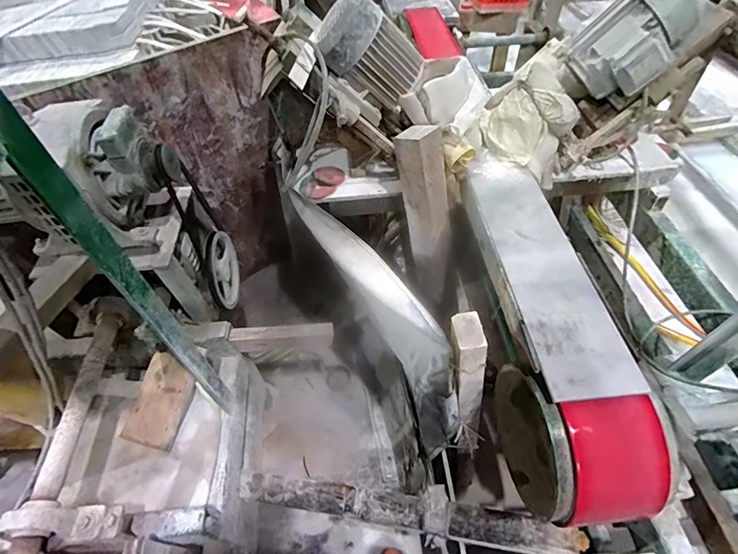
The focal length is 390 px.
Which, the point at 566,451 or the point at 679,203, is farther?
the point at 679,203

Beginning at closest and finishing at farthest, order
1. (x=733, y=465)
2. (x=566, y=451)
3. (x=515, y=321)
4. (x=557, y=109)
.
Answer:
(x=566, y=451)
(x=515, y=321)
(x=557, y=109)
(x=733, y=465)

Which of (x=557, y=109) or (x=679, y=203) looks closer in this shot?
(x=557, y=109)

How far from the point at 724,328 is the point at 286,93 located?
3.859ft

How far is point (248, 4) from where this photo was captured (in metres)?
2.279

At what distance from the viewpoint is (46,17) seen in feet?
4.409

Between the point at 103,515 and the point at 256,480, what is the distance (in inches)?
14.22

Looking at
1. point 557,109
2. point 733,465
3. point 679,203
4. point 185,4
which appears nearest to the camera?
point 557,109

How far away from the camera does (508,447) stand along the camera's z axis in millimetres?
828

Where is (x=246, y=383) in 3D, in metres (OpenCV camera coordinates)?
(-0.358, 0.309, 1.144)

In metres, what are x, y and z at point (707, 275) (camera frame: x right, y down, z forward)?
(0.931, -0.004, 1.081)

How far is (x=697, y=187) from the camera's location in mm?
2001

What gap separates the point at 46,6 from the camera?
1.373 m

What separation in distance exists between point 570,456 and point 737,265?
1.732 meters

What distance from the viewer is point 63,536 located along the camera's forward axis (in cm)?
65.8

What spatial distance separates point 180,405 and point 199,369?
0.599ft

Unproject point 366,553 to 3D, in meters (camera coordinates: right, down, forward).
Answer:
(-0.007, 0.785, 1.114)

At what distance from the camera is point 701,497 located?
788 millimetres

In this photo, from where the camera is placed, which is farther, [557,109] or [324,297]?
[324,297]

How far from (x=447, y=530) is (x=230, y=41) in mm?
1277

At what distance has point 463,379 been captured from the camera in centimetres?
76.1

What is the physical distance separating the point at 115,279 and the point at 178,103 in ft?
2.262

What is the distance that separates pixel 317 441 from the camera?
132.6 centimetres
